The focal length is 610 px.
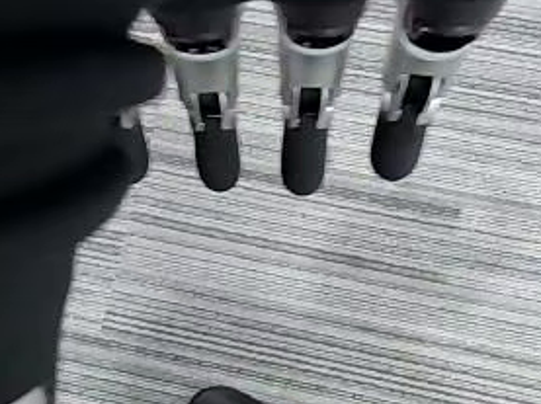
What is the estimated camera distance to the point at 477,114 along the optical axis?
0.633 metres

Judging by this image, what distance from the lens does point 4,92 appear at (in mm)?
71

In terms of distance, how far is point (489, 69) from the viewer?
648 mm

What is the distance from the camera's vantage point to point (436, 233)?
1.950ft

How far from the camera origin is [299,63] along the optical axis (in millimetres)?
173

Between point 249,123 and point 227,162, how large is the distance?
466mm

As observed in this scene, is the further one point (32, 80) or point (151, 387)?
point (151, 387)

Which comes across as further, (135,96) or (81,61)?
(135,96)

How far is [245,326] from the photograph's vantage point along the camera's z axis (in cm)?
57.3

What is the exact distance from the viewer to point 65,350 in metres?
0.583

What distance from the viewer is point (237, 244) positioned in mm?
603

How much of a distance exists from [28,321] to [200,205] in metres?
0.529

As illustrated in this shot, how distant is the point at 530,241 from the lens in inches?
23.15

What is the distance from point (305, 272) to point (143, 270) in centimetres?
16.0

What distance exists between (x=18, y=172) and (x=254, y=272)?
512 mm

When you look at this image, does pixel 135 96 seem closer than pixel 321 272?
Yes

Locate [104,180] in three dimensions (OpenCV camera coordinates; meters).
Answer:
(-0.026, -0.003, 0.098)

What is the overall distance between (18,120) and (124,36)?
1.6 centimetres

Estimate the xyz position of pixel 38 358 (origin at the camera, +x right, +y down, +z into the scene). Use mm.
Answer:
(-38, 26, 98)

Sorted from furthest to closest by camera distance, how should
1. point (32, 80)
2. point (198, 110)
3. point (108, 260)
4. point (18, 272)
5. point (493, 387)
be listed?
1. point (108, 260)
2. point (493, 387)
3. point (198, 110)
4. point (18, 272)
5. point (32, 80)

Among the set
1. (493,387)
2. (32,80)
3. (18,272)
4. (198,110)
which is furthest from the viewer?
(493,387)

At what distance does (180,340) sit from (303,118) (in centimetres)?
43.7

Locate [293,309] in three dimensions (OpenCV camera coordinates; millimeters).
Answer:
(23, 101, 576)
